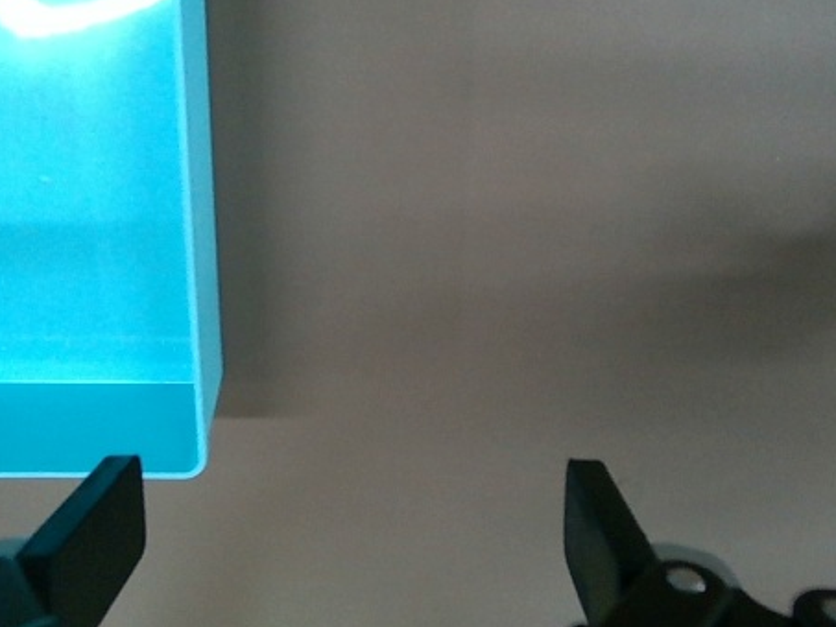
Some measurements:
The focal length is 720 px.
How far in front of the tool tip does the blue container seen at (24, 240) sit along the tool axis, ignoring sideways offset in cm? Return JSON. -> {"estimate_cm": 32.7}
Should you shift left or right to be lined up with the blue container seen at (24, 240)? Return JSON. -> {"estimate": "left"}
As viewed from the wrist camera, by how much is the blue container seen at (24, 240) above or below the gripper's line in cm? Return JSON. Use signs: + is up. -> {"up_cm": 2.6}
